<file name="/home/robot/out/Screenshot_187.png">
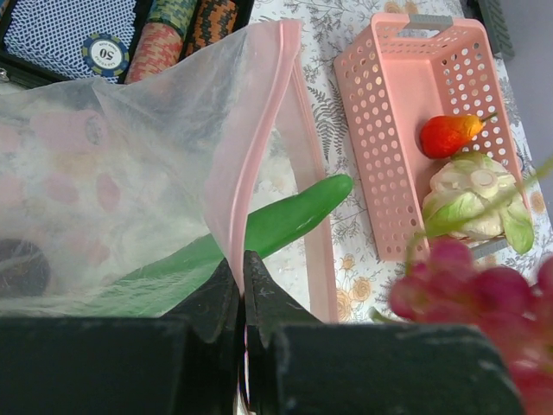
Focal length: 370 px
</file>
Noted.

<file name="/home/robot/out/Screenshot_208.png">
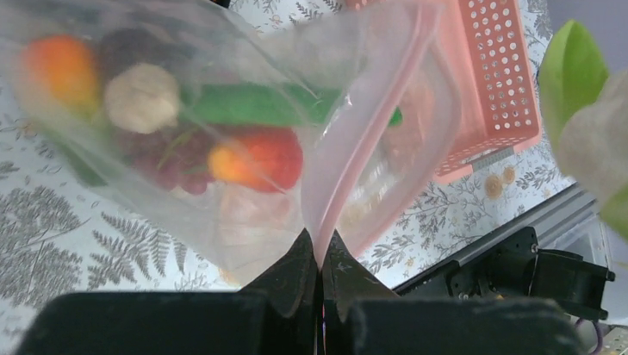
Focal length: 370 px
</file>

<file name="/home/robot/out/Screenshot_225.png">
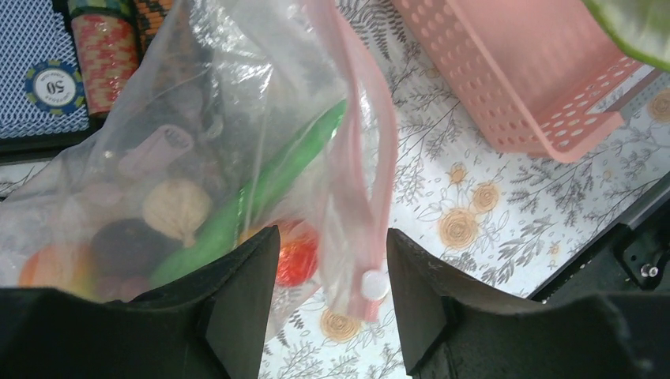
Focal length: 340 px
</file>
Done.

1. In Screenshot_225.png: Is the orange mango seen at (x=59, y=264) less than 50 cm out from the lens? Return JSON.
{"value": true}
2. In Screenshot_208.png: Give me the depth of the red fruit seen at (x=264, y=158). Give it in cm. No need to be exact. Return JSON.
{"value_cm": 34}
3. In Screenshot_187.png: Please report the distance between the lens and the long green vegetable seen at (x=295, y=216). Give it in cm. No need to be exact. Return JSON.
{"value_cm": 17}
